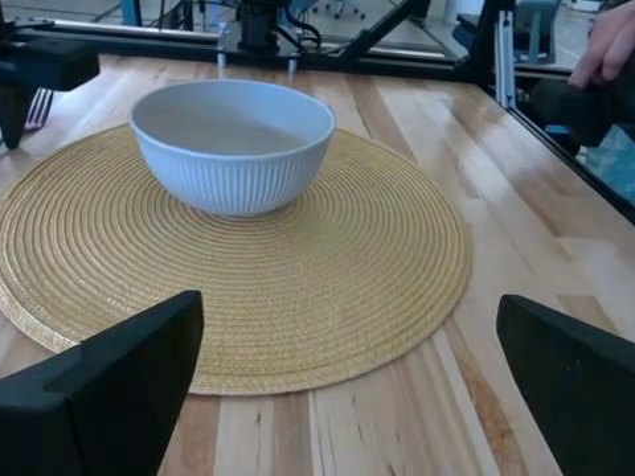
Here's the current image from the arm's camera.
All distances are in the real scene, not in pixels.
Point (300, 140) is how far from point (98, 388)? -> 0.361m
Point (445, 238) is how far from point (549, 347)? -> 0.287m
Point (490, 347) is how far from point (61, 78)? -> 0.387m
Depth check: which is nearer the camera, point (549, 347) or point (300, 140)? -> point (549, 347)
